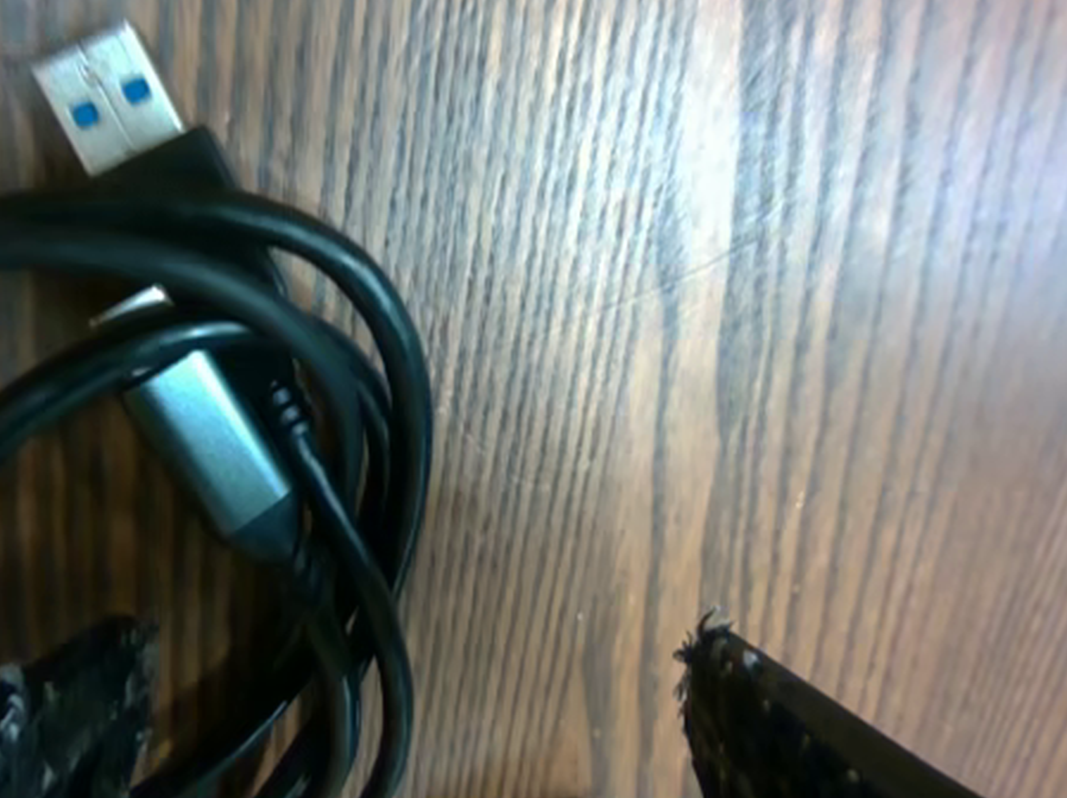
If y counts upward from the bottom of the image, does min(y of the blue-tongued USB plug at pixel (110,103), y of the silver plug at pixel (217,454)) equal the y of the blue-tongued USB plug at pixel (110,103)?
no
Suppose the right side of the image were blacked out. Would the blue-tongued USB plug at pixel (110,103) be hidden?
no
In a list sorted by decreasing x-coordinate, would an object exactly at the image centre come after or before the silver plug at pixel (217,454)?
before
